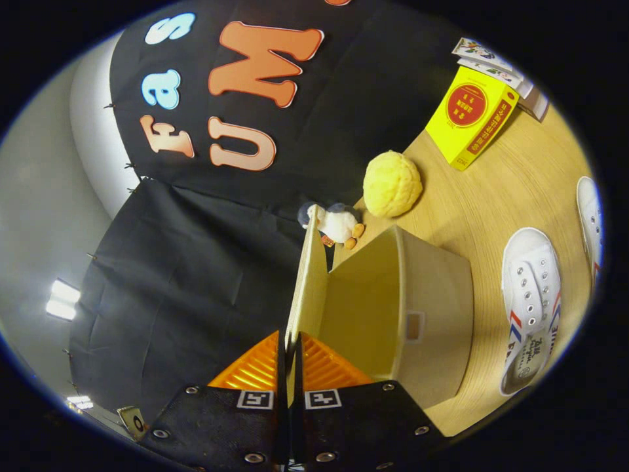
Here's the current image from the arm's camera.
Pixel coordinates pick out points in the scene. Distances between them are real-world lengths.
How far does the spot at (x=286, y=302) sit from the spot at (x=105, y=238)? Roughly is fine. Around 1.10 meters, point to point.
what is distance between the spot at (x=164, y=334) and the spot at (x=200, y=276)
Roughly is fine. Best guess: 0.39 meters.
What is the Euclidean distance between the spot at (x=426, y=341) and the spot at (x=219, y=236)? Roughly is fine. They're about 1.05 meters apart.
Depth reading at the spot at (x=105, y=238)? Roughly is fine. Around 0.77 meters.
If I'm looking through this camera, how far away is the spot at (x=439, y=370)? Roughly is fine. 0.17 meters from the camera.
What's farther from the viewpoint: the spot at (x=219, y=236) or the spot at (x=426, y=341)? It would be the spot at (x=219, y=236).
